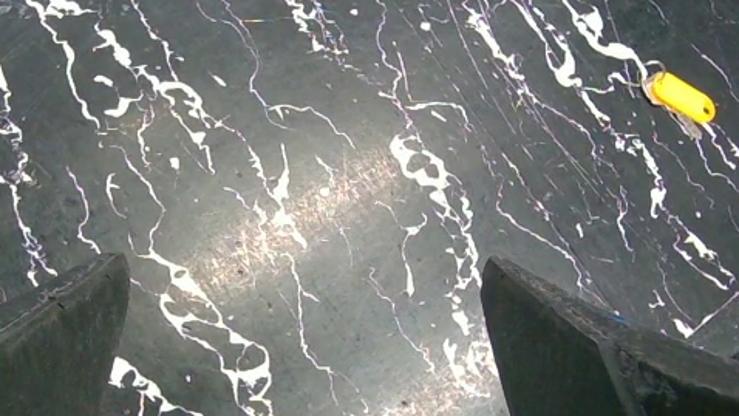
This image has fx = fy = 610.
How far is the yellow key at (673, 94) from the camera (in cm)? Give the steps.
Actual size ≈ 5.4 cm
Endpoints: (644, 79), (714, 115)
Size in the image = sqrt((714 - 644)^2 + (115 - 79)^2) = 79 px
Distance = focal length * actual size / size in the image = 610 * 5.4 / 79 = 41.7 cm
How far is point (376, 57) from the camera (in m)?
0.395
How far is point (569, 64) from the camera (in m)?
0.413
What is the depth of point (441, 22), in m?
0.408
